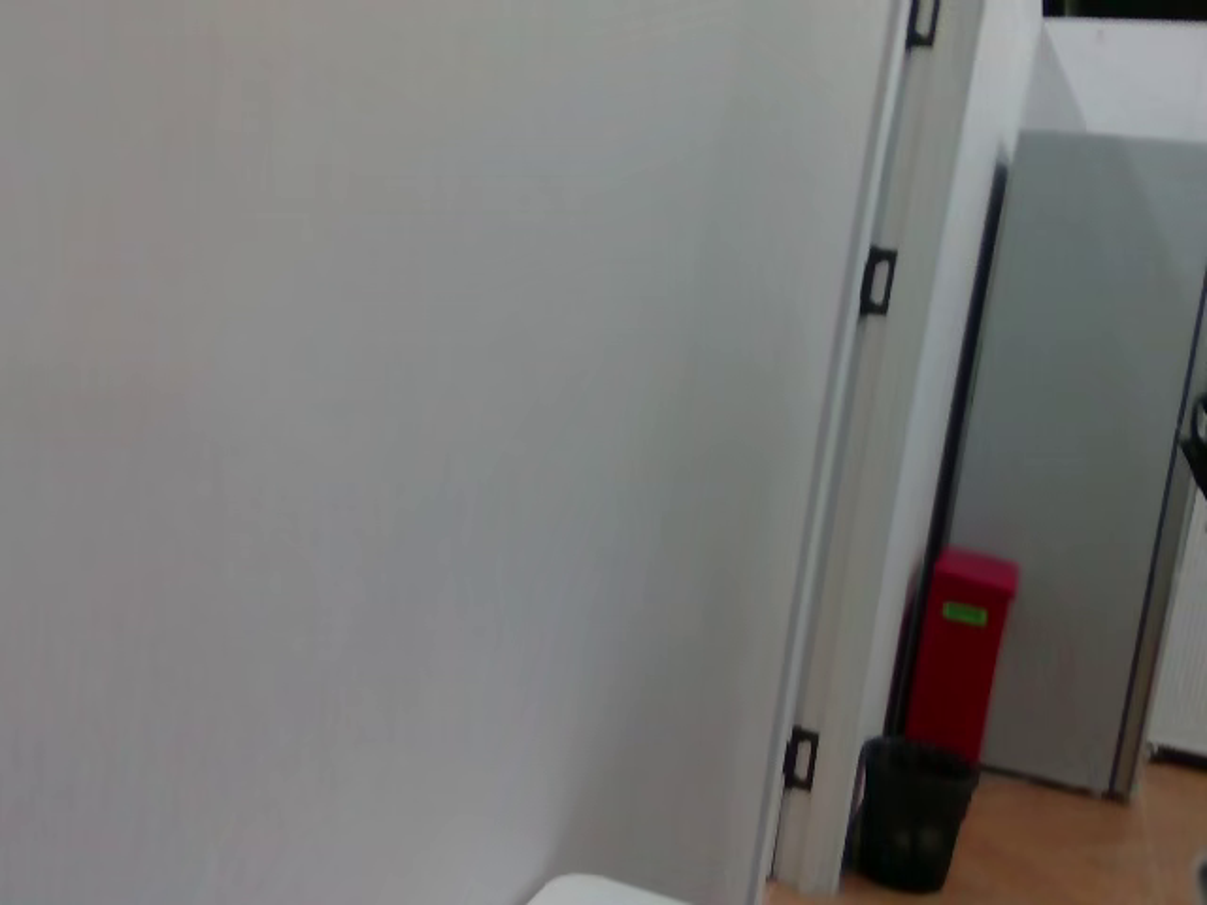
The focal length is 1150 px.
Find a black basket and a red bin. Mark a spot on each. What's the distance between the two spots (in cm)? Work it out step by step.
Black basket: pixel (915, 834), depth ≈ 208.4 cm
Red bin: pixel (960, 651), depth ≈ 253.0 cm
Difference across the image ≈ 33.9 cm
Depth difference = 253.0 − 208.4 = 44.6 cm
Total distance = √(difference across the image² + depth difference²) = √(33.9² + 44.6²) = 56.0 cm
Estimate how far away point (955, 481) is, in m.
2.667
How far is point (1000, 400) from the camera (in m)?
2.628
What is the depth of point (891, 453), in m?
1.818
